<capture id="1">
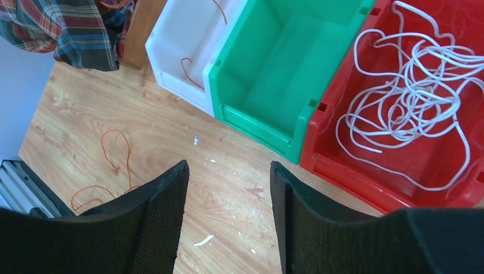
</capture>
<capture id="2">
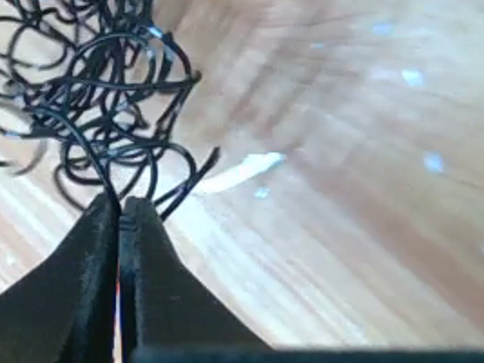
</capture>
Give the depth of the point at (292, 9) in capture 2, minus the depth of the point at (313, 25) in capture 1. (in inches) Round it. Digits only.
-4
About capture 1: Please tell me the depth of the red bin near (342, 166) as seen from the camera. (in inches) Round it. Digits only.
9
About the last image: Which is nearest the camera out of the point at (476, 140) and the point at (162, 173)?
point at (476, 140)
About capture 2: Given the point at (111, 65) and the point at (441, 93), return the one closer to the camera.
point at (441, 93)
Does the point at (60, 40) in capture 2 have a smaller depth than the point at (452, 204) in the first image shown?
No.
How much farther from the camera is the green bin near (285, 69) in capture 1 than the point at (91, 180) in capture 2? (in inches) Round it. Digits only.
3
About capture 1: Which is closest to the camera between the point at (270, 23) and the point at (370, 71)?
point at (370, 71)
